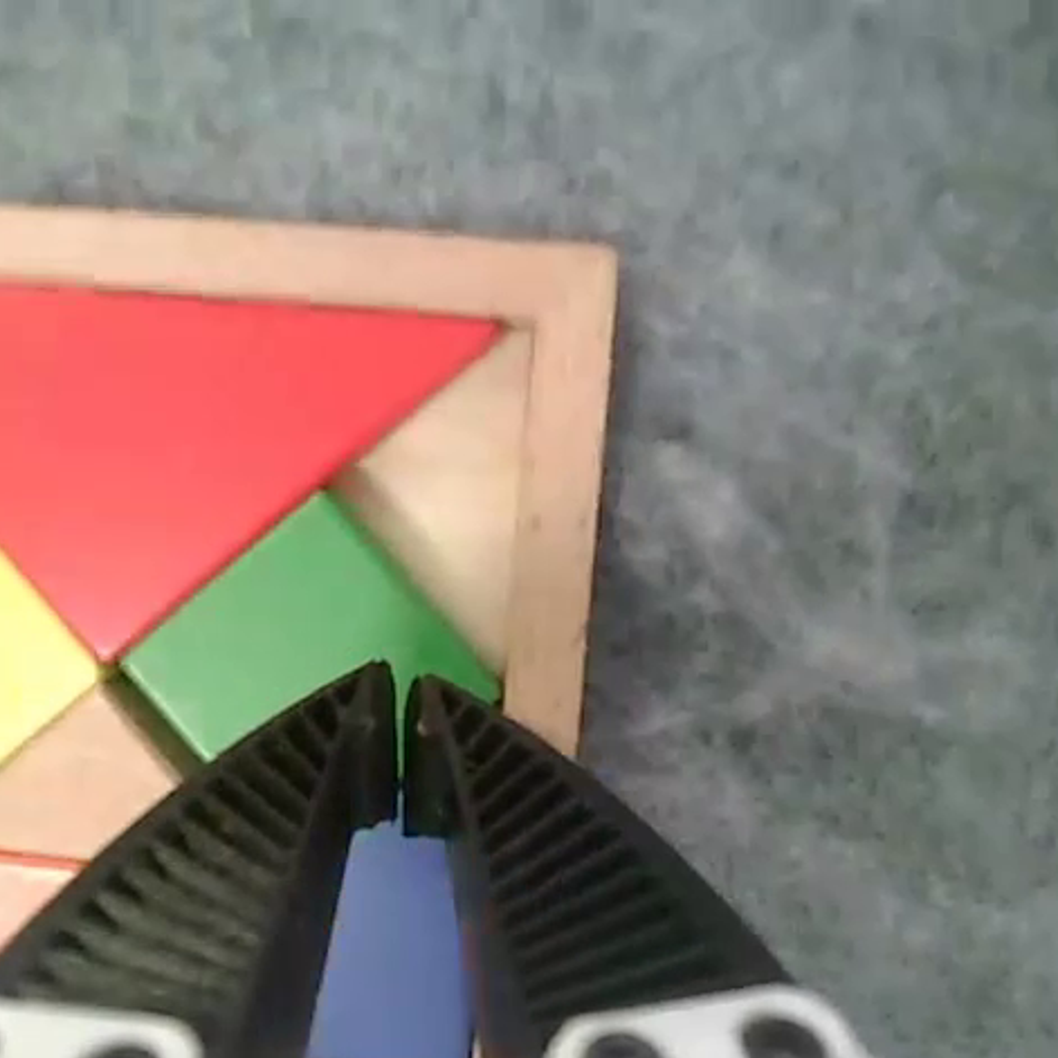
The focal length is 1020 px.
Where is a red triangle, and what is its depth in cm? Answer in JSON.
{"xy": [117, 427], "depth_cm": 13.7}
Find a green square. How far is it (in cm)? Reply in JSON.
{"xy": [311, 625], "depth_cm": 13.7}
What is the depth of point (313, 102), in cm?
13.7
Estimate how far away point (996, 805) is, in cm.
13.5
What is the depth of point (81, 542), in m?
0.138
